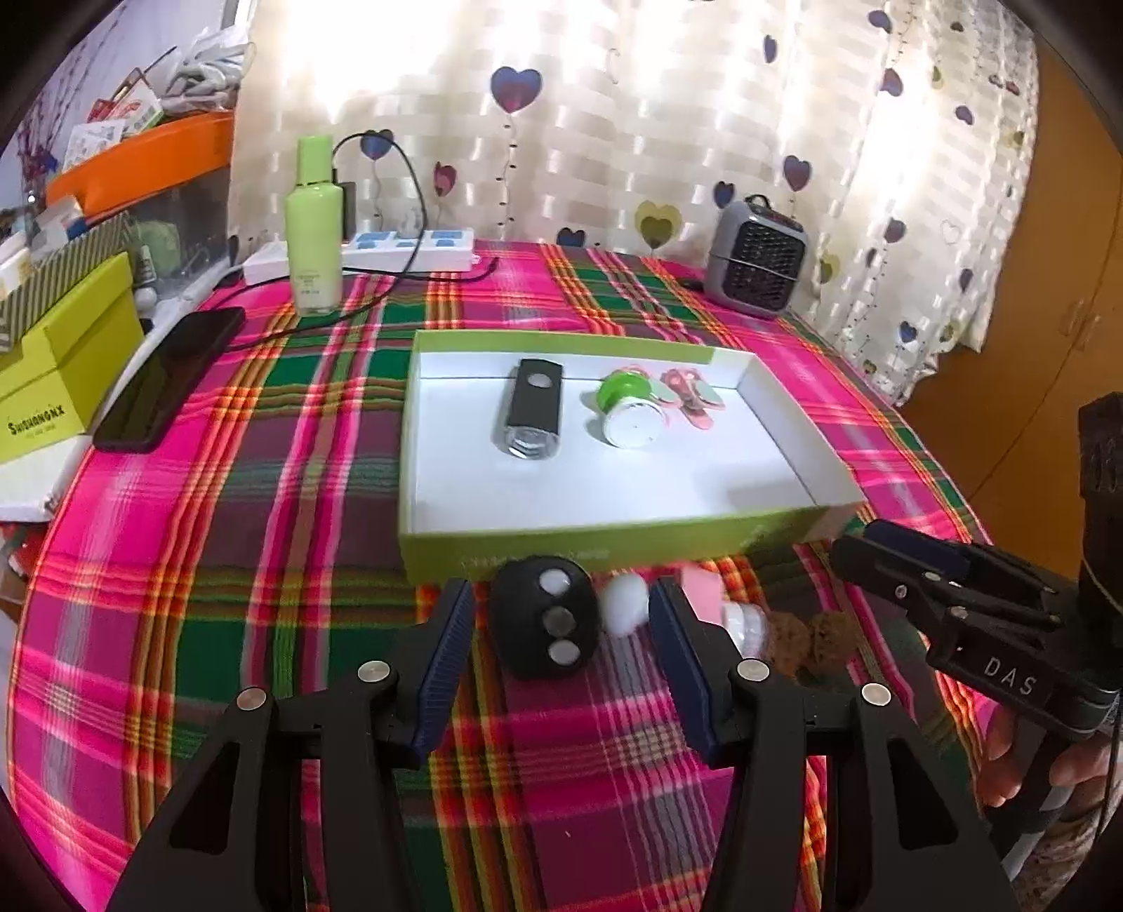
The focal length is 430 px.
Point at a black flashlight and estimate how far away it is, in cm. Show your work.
Location: (532, 409)
Endpoints: (507, 407), (561, 410)
Size in the image = sqrt((561 - 507)^2 + (410 - 407)^2) = 54 px
Actual size ≈ 2.7 cm
Distance from the camera = focal length * actual size / size in the image = 430 * 2.7 / 54 = 21.5 cm
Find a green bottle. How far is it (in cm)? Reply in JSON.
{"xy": [315, 225], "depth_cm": 24.5}
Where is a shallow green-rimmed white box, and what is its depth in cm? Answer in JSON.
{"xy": [771, 413], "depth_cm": 28.0}
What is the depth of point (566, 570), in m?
0.154
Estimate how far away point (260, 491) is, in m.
0.179
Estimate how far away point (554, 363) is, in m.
0.252
